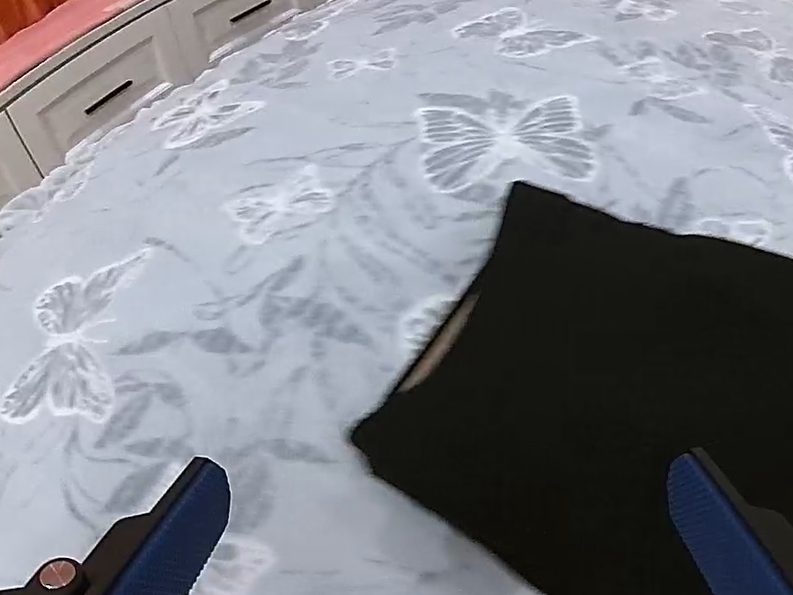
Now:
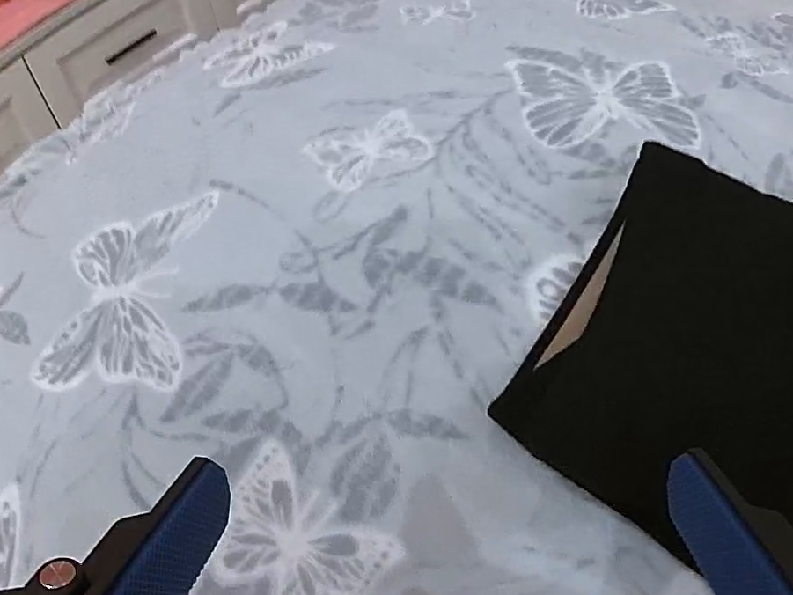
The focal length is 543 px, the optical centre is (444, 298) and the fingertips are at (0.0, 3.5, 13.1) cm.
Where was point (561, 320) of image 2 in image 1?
[423, 356]
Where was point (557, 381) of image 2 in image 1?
[415, 411]
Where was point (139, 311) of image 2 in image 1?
[83, 354]
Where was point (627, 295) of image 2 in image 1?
[483, 330]
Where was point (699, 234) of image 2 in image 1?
[563, 267]
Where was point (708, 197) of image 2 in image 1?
[571, 231]
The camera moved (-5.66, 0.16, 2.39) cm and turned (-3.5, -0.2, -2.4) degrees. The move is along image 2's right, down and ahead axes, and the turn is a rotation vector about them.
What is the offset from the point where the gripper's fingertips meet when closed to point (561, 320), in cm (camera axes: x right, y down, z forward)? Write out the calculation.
Same point in image 1: (423, 356)
Lens distortion: small
Corrected for the turn = (423, 356) rotated by (3.5, 0.2, 2.4) degrees = (423, 322)
Parallax in x = 423 - 561 = -138 px
Pixels from centre = 423 - 444 = -21 px
Depth = (focal length × move right - pixels from centre × move ahead) / parallax = (543 × (-5.66) - (-21) × 2.39) / (-138) = (-3073.38 - (-50.19)) / (-138) = -3023.19 / (-138) = 21.9 cm
Right of the camera = (x - centre x) × depth / focal length = (561 - 444) × 21.9 / 543 = 4.7 cm
Down from the camera = (y - centre y) × depth / focal length = (320 - 298) × 21.9 / 543 = 0.9 cm
Offset = (right, down, depth) - fingertips = (4.7, 0.9, 21.9) - (0.0, 3.5, 13.1) = (4.7, -2.6, 8.8) cm
Between the fingers? no
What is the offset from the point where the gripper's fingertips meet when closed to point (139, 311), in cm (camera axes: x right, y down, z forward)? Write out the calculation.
Same point in image 1: (83, 354)
Lens distortion: too large to triangulate
Estimated depth ≈ 24.0 cm
Right of the camera ≈ -15.2 cm
Down from the camera ≈ 0.7 cm
Offset = (right, down, depth) - fingertips = (-15.2, 0.7, 24.0) - (0.0, 3.5, 13.1) = (-15.2, -2.8, 10.9) cm
Between the fingers? no
